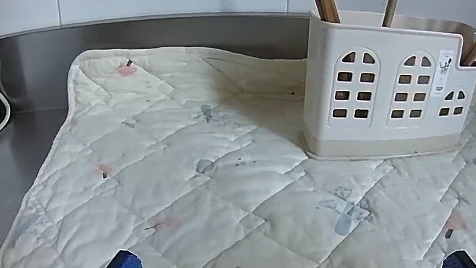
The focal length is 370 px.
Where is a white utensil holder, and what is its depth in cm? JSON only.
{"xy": [383, 92], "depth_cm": 35.1}
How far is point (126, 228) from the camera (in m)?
0.278
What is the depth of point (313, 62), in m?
0.351
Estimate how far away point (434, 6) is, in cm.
49.6
